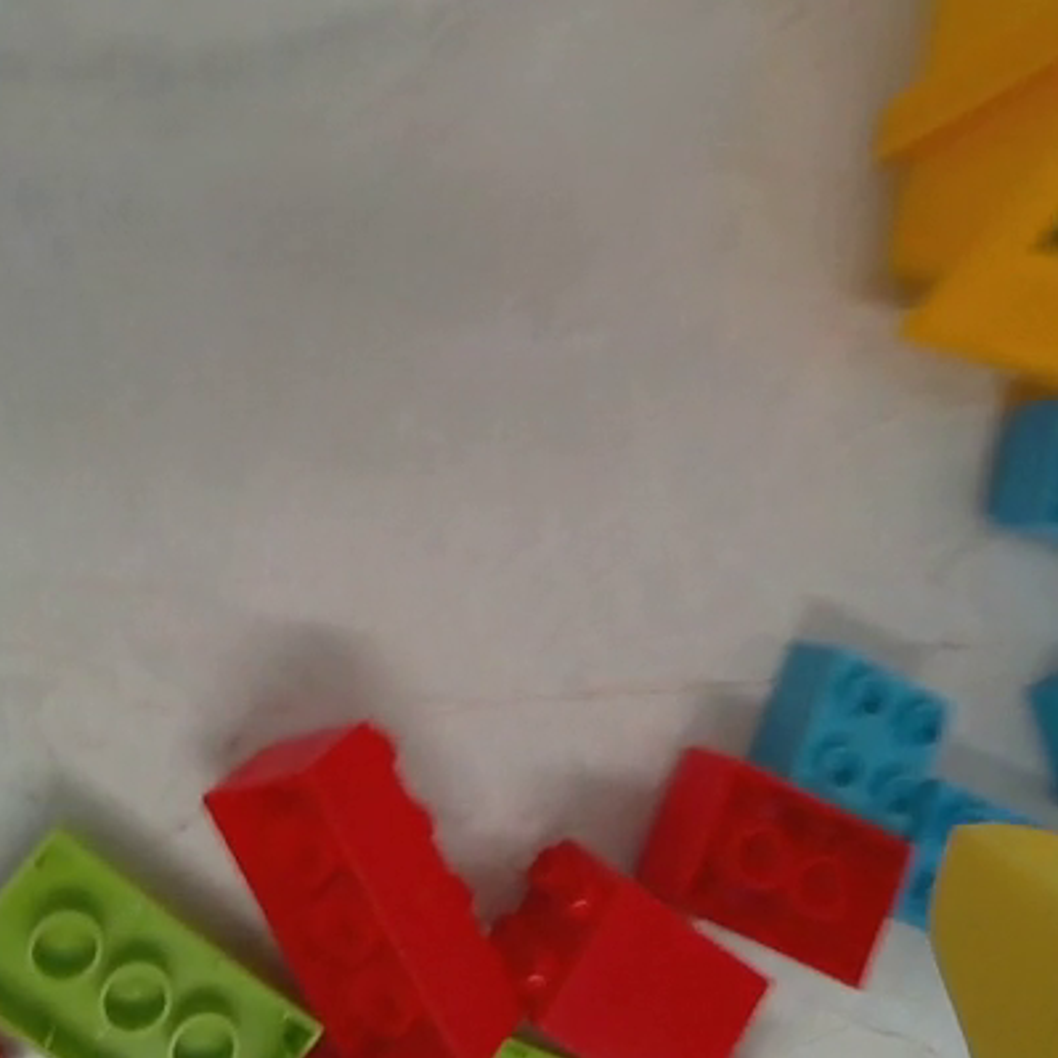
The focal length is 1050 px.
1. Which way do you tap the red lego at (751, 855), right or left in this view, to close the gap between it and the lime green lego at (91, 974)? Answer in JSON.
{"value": "left"}
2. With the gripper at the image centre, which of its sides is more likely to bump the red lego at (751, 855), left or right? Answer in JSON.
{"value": "right"}
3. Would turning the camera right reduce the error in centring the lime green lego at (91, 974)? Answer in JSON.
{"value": "no"}
